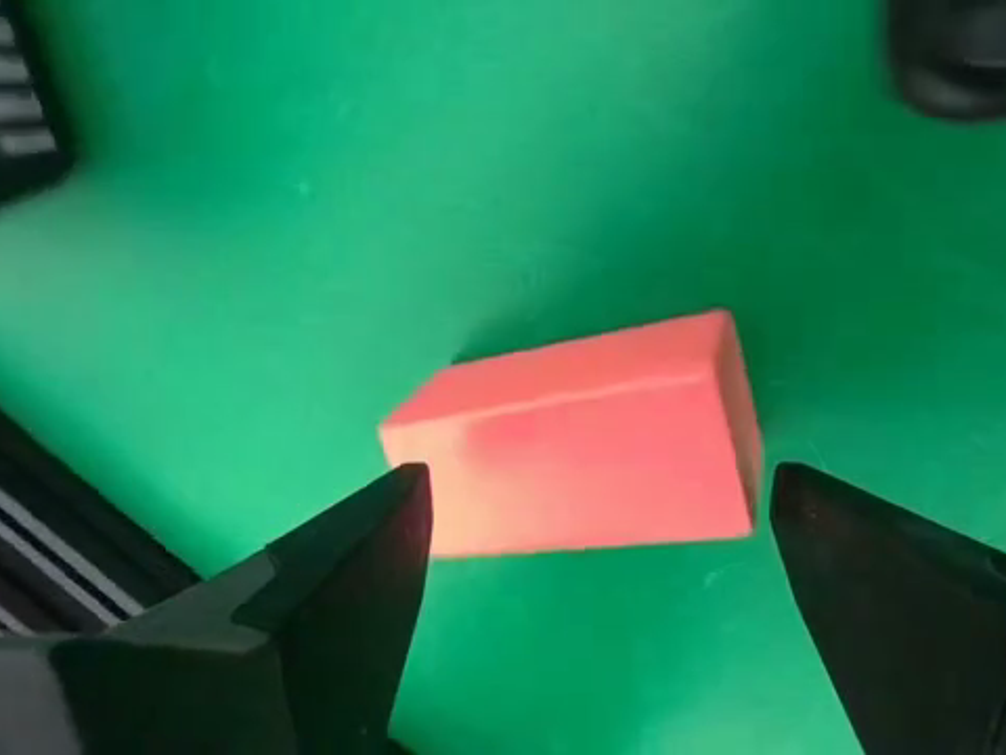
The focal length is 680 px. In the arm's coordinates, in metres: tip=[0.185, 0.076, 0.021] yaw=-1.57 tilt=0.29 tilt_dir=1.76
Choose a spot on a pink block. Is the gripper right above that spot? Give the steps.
Pink block: at (587, 443)
Where the gripper would land: (604, 498)
Error right in the picture ≈ -0.003 m
Error up in the picture ≈ 0.009 m
Picture right, in the arm's axes = (cos(yaw), sin(yaw)) = (cos(-1.57), sin(-1.57)) = (0.001, -1.000)
Picture up, in the arm's axes = (-sin(yaw), cos(yaw)) = (1.000, 0.001)
Move = error right × picture right + error up × picture up = -0.003 × (0.001, -1.000) + 0.009 × (1.000, 0.001) = (0.009, 0.003) m
Goal = tip + move = (0.185, 0.076) + (0.009, 0.003) = (0.194, 0.079) m
Distance to move = √(0.009² + 0.003²) = 0.009 m
Lined up (within 0.02 m)? 0.009 < 0.02, so yes
